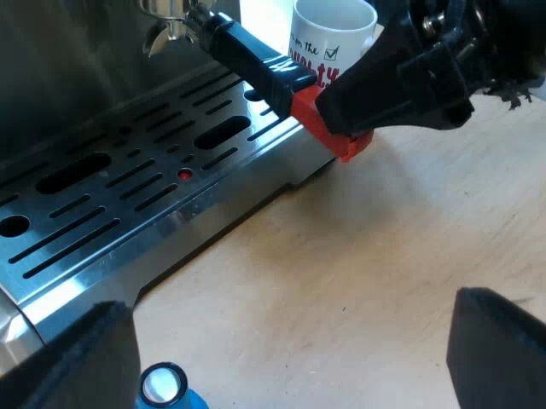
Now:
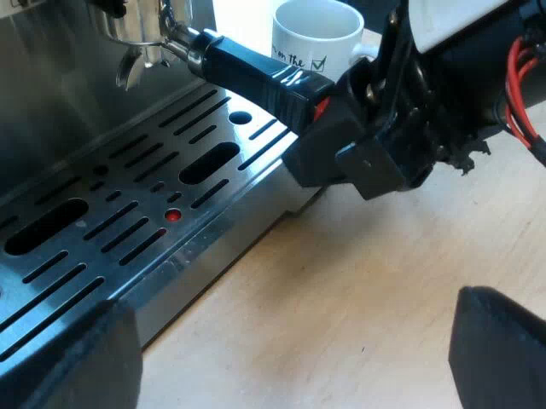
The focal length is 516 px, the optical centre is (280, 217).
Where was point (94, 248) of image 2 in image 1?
[113, 195]
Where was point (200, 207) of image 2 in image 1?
[210, 169]
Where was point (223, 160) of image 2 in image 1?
[235, 131]
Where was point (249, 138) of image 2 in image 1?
[260, 114]
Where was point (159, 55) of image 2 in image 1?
[183, 30]
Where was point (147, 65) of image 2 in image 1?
[171, 37]
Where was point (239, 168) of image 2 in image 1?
[248, 139]
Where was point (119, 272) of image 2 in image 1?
[134, 216]
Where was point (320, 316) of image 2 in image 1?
[309, 277]
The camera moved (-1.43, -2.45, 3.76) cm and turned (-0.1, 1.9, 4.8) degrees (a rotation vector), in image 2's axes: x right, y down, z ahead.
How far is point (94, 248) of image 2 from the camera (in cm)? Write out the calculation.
Same point in image 1: (113, 195)
Lens distortion: small
Without the rotation = (113, 195) rotated by (0.1, -1.9, -4.8) degrees = (93, 209)
Shift in y = 209 - 248 = -39 px
Pixels from centre = 209 - 217 = -8 px
Depth = (focal length * move down - pixels from centre * move ahead) / shift = (516 * (-2.45) - (-8) * 3.76) / (-39) = (-1264.2 - (-30.08)) / (-39) = -1234.12 / (-39) = 31.6 cm
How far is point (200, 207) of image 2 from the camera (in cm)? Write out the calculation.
Same point in image 1: (210, 169)
Lens distortion: small
Without the rotation = (210, 169) rotated by (0.1, -1.9, -4.8) degrees = (189, 175)
Shift in y = 175 - 207 = -32 px
Pixels from centre = 175 - 217 = -42 px
Depth = (focal length * move down - pixels from centre * move ahead) / shift = (516 * (-2.45) - (-42) * 3.76) / (-32) = (-1264.2 - (-157.92)) / (-32) = -1106.28 / (-32) = 34.6 cm
